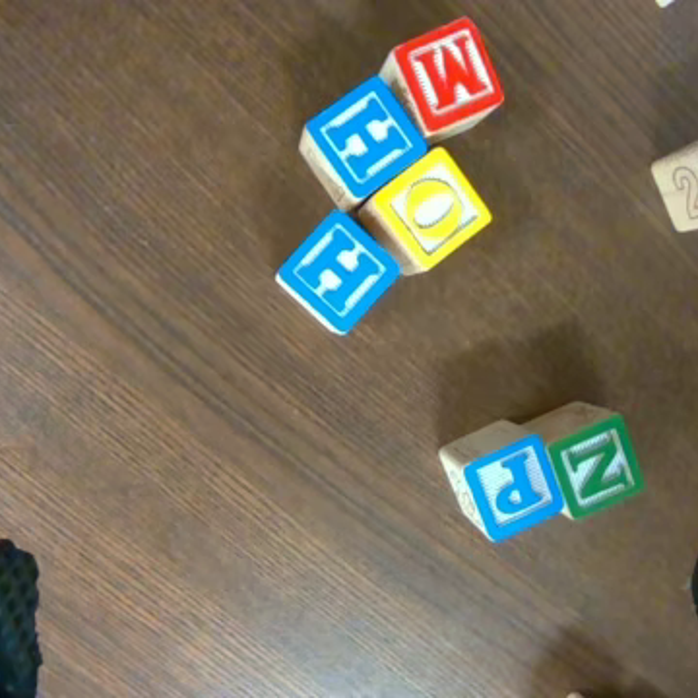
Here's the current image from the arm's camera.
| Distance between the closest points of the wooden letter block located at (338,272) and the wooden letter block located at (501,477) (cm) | 5.9 centimetres |
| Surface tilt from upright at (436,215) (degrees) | 87 degrees |
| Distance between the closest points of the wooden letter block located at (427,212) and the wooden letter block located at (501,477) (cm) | 6.2 centimetres |
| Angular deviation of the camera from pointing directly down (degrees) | 8 degrees |
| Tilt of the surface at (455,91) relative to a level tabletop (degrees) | 0 degrees |
